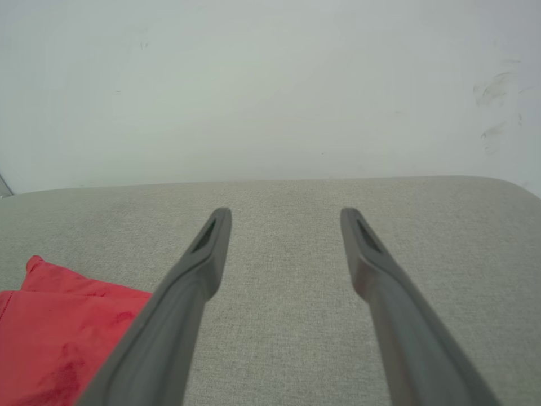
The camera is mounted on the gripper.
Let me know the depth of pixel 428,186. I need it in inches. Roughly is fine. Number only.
17
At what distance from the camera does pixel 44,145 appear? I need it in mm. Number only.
793
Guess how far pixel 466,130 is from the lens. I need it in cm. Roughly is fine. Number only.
58
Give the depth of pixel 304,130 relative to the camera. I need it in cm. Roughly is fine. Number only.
64
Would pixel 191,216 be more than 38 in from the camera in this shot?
nope
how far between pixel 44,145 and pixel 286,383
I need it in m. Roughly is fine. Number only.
0.93
